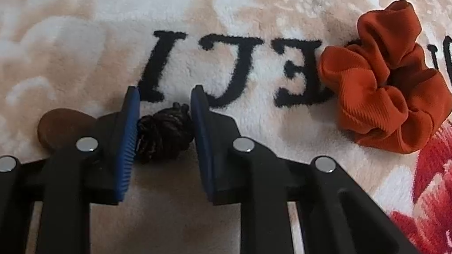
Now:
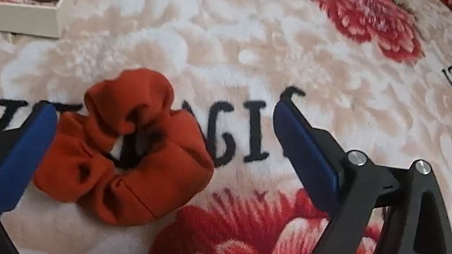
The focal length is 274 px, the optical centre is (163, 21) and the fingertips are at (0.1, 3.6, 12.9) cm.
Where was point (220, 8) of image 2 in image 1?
out of view
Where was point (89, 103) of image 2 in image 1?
[370, 34]
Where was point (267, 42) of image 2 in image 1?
out of view
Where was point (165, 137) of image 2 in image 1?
[421, 68]
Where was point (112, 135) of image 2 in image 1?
[389, 66]
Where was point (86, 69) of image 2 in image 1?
[304, 5]
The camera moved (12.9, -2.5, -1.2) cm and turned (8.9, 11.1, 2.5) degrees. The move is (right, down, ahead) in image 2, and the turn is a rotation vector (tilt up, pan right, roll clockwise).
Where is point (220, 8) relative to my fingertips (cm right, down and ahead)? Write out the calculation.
Match in image 1: out of view, so can't triangulate
Depth ≈ 28.7 cm
Right of the camera = (x − centre x) × depth / focal length = (220 − 163) × 28.7 / 274 = 6.0 cm
Down from the camera = (y − centre y) × depth / focal length = (8 − 21) × 28.7 / 274 = -1.4 cm
From the fingertips = (right, down, depth) − fingertips = (6.0, -1.4, 28.7) − (0.1, 3.6, 12.9) = (5.9, -5.0, 15.8) cm
Between the fingers? no
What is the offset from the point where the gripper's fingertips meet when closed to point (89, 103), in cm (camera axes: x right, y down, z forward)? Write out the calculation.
Match in image 1: (370, 34)
Lens distortion: too large to triangulate
Depth ≈ 14.4 cm
Right of the camera ≈ -4.1 cm
Down from the camera ≈ 4.6 cm
From the fingertips = (right, down, depth) − fingertips = (-4.1, 4.6, 14.4) − (0.1, 3.6, 12.9) = (-4.2, 1.0, 1.5) cm
Between the fingers? maybe
